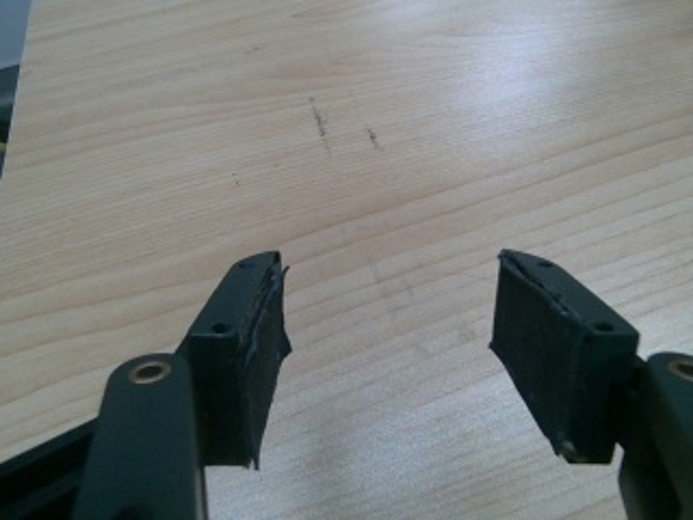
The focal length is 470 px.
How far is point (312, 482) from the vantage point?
5.35 inches

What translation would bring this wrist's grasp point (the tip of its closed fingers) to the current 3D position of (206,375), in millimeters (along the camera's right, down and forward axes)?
(-30, 11, -40)

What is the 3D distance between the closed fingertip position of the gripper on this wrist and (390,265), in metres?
0.063

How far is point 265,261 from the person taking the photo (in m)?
0.100

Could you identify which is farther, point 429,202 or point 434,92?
point 434,92

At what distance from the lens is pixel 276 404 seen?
15.0cm

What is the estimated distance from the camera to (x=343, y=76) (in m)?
0.242

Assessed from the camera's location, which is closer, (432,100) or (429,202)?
(429,202)

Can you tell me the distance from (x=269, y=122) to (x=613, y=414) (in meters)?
0.195

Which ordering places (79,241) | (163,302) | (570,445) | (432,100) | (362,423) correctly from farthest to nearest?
(432,100) → (79,241) → (163,302) → (362,423) → (570,445)

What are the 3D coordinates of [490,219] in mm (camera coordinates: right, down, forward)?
(56, -16, 183)

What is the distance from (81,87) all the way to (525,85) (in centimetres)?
23.5

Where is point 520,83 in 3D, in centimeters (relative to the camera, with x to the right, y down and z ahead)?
(8.4, -8.5, 22.7)

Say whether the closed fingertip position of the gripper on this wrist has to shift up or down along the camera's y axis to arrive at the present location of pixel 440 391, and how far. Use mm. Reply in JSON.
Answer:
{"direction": "down", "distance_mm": 34}

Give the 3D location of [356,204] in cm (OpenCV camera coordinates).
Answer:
(0.4, -2.3, 19.3)

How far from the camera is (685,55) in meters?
0.229

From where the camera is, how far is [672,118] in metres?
0.206

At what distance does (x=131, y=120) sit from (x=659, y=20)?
28.0 centimetres

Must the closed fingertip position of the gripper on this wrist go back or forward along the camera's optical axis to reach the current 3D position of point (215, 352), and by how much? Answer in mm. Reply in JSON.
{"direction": "back", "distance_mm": 41}

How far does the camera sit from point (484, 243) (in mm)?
178

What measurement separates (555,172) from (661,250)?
49 millimetres

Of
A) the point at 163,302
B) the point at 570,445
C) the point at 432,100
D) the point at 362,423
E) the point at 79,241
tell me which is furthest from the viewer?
the point at 432,100

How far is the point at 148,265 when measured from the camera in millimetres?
185

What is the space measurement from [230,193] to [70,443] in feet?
0.488

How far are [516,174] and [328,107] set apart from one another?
9.5 cm

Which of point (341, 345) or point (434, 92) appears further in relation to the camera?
point (434, 92)

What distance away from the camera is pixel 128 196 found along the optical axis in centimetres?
20.8
